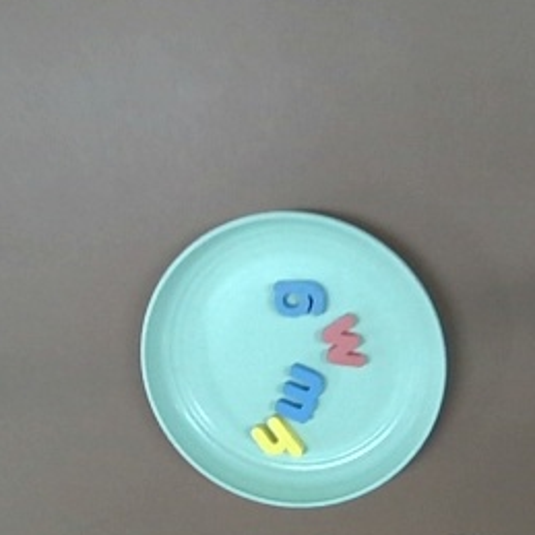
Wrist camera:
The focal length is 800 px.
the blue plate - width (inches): 7.8
